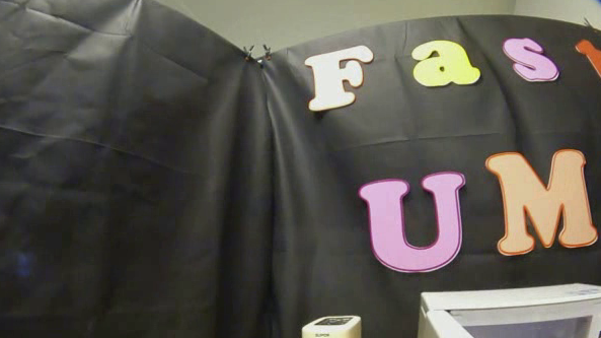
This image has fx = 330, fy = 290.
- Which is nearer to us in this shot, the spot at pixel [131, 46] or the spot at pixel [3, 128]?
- The spot at pixel [3, 128]
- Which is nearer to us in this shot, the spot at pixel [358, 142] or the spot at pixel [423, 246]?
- The spot at pixel [423, 246]
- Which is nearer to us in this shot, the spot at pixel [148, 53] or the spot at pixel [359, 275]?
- The spot at pixel [148, 53]
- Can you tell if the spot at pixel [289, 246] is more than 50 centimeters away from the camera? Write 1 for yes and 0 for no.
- 1
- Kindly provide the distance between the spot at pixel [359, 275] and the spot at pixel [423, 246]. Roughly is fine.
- 22 centimeters
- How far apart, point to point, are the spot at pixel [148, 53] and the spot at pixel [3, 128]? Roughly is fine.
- 49 centimeters
